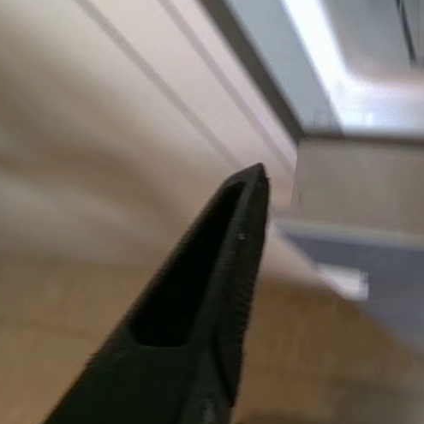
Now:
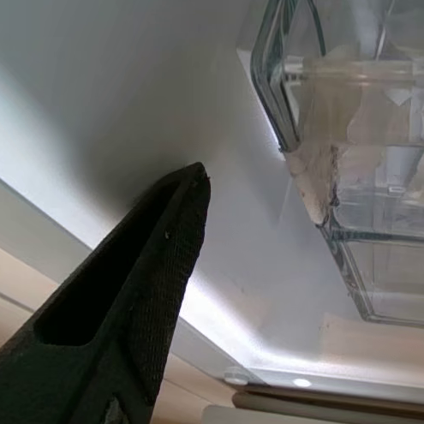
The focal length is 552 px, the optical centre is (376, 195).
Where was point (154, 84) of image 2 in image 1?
out of view
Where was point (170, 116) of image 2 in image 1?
out of view
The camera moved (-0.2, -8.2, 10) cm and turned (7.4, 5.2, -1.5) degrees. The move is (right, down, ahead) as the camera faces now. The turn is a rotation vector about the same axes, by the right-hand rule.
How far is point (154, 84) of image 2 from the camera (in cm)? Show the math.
Match in image 1: out of view, so can't triangulate
Depth ~ 10.7 cm
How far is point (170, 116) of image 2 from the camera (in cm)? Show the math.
Match in image 1: out of view, so can't triangulate
Depth ~ 11.1 cm
